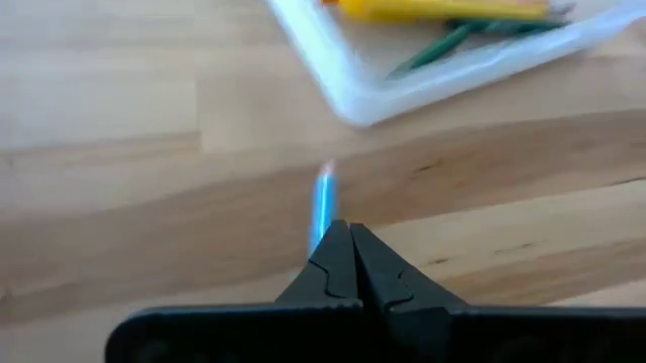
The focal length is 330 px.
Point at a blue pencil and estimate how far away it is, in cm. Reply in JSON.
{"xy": [323, 197], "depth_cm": 13.1}
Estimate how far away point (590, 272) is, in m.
0.135
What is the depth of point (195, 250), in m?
0.119
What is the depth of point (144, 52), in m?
0.158
